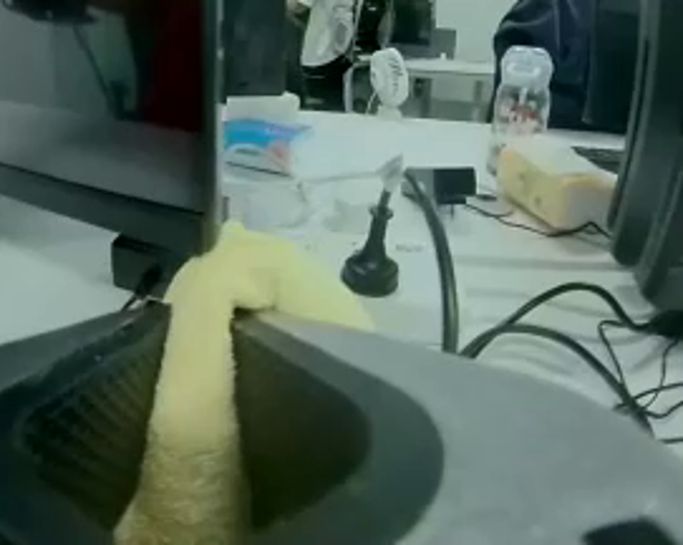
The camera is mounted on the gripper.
[request] Would the spot at x=417, y=56 be farther from the viewpoint than the spot at x=500, y=223? Reply YES or NO.
[reply] YES
[request] How far do you reckon the spot at x=517, y=160 is from the spot at x=522, y=66? Round it.
[reply] Roughly 5 inches in a straight line.
[request] Which object, the spot at x=510, y=167 or the spot at x=510, y=3, has more distance to the camera?
[reply] The spot at x=510, y=3.
[request] Give me the depth of the spot at x=522, y=66. Round it.
[reply] 19 inches from the camera.
